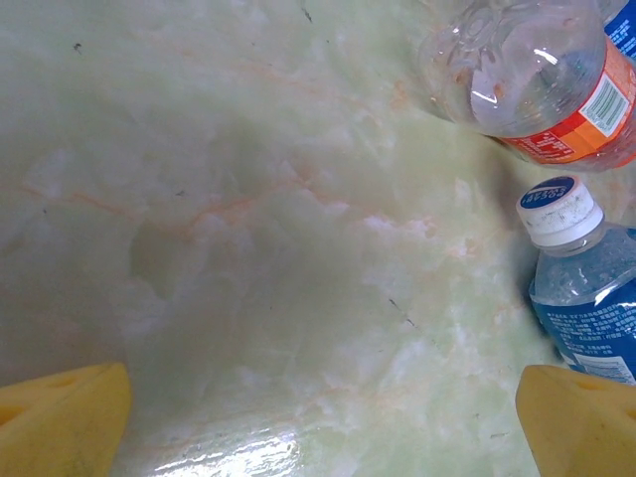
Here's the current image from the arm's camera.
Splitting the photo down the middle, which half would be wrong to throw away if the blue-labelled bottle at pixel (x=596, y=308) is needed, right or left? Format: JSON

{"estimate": "right"}

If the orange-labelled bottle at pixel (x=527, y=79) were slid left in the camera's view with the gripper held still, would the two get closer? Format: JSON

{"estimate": "yes"}

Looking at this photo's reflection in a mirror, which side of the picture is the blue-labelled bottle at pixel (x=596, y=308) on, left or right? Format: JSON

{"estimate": "left"}

